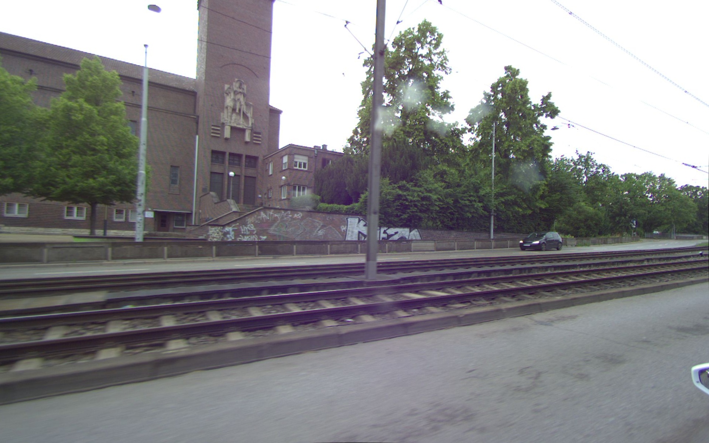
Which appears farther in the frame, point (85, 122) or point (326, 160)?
point (326, 160)

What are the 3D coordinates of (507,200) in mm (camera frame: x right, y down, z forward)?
(13769, -2070, 33247)

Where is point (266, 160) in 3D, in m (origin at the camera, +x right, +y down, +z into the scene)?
(-10.62, -7.21, 42.78)

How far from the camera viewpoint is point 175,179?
42.1 meters

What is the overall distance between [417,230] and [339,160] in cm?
1178

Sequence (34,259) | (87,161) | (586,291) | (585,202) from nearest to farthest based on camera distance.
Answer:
(586,291)
(34,259)
(87,161)
(585,202)

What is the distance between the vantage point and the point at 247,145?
43168 mm

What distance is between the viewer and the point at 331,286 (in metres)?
8.14

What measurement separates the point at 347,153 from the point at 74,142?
68.1ft

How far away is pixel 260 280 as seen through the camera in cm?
765

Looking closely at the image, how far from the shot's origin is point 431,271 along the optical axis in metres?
9.77

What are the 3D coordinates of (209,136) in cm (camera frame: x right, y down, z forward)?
(-1664, -945, 4091)

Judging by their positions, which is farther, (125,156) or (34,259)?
(125,156)

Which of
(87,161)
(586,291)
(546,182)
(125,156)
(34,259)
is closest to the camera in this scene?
(586,291)

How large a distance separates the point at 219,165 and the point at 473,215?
94.4ft

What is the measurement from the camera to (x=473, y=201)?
2932 centimetres

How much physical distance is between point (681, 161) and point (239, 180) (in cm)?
4344

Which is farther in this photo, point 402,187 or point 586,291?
point 402,187

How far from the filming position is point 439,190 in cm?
2842

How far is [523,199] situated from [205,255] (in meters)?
28.3

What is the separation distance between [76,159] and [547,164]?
3706cm

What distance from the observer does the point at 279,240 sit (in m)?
19.8

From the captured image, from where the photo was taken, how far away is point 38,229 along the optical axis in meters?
35.5
